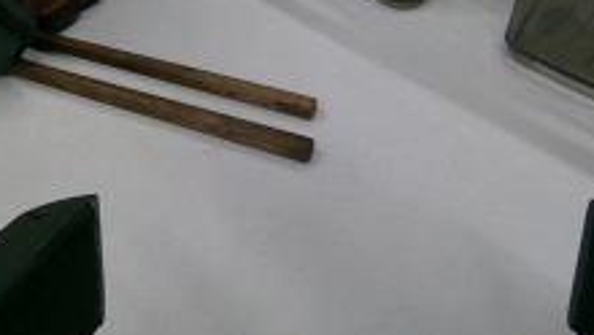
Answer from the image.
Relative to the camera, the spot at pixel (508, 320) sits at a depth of fourteen centimetres.
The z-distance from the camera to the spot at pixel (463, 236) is sixteen centimetres.
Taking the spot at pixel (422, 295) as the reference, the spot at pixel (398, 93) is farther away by five centimetres.
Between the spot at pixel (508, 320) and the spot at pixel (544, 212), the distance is four centimetres.
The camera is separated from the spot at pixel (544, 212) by sixteen centimetres.
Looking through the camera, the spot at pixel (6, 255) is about seven centimetres away.
